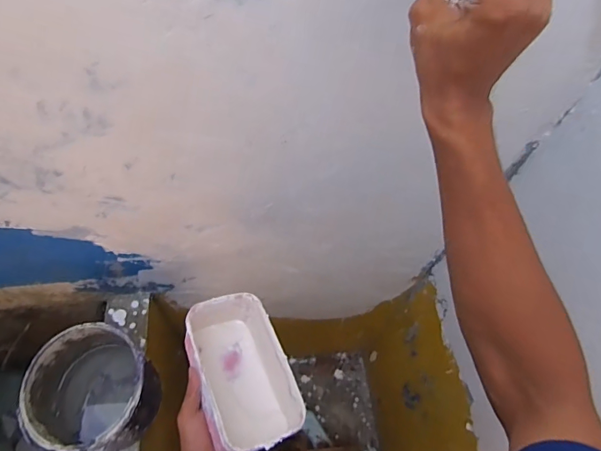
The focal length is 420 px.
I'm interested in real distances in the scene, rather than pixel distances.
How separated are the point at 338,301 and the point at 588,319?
2.008ft

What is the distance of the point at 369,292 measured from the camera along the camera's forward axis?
1.08 m

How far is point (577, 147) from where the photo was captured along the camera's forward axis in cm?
54.4

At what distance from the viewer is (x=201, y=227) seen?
69.7cm

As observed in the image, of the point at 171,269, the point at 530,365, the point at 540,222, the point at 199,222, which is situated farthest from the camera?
the point at 171,269

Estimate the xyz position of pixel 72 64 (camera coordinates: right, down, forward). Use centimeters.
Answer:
(-23.1, -16.3, 39.4)

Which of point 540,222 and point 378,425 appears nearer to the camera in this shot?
point 540,222

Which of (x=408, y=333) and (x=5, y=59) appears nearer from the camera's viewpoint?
(x=5, y=59)

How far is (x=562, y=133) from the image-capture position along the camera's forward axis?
1.843ft

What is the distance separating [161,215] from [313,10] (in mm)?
410

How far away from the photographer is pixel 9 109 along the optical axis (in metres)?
0.43

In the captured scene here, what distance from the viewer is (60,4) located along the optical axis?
340 mm

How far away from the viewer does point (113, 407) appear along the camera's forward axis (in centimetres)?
79.5

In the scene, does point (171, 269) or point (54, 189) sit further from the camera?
point (171, 269)

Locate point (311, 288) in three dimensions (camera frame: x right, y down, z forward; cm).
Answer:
(2.2, 14.4, 101.0)

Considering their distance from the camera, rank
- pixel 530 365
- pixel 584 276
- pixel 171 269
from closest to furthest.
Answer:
1. pixel 530 365
2. pixel 584 276
3. pixel 171 269

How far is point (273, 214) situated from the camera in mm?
708

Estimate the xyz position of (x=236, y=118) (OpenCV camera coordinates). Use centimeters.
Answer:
(-7.6, -12.7, 48.1)

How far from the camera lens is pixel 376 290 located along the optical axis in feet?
3.54

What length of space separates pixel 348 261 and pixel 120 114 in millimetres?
562

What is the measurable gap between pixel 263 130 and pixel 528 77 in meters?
0.30

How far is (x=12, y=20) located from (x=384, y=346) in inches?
51.75

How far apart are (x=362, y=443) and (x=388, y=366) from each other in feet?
1.13
